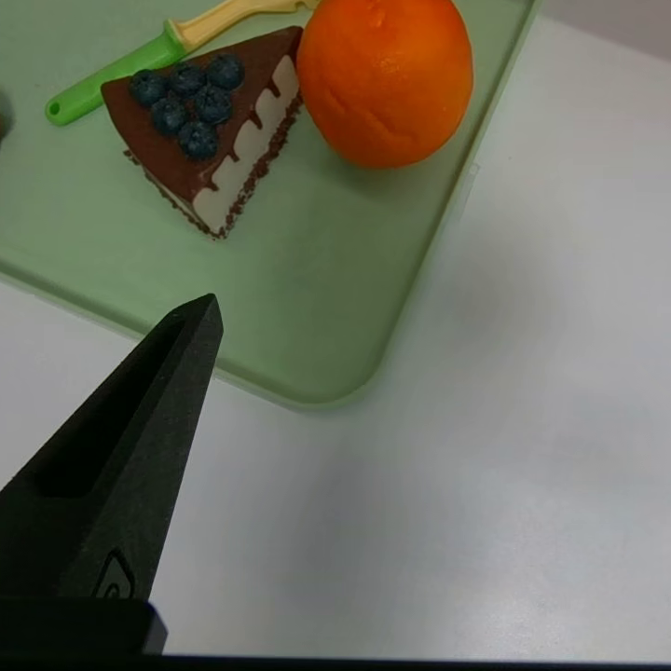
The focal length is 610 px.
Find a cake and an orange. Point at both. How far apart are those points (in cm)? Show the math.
Cake: at (201, 113), depth ≈ 24.8 cm
Orange: at (383, 61), depth ≈ 22.4 cm
Offset across the image ≈ 7.6 cm
Depth offset = 24.8 - 22.4 = 2.4 cm
Straight-line distance = sqrt(offset across the image^2 + depth offset^2) = sqrt(7.6^2 + 2.4^2) = 8.0 cm
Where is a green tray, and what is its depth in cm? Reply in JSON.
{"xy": [61, 220], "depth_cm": 29.6}
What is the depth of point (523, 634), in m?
0.263
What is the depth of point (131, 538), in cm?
8.1
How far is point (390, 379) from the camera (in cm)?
28.1
